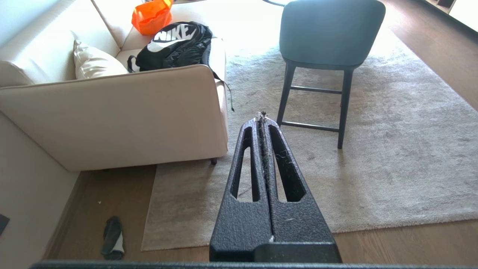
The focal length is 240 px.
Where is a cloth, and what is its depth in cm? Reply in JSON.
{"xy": [112, 238], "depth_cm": 112.0}
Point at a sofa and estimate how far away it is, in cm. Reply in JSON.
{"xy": [123, 115], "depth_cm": 98.2}
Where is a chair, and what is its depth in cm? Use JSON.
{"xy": [328, 45], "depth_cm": 97.2}
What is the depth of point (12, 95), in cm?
87.9
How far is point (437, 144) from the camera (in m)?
1.335
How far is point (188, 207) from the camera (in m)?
1.219
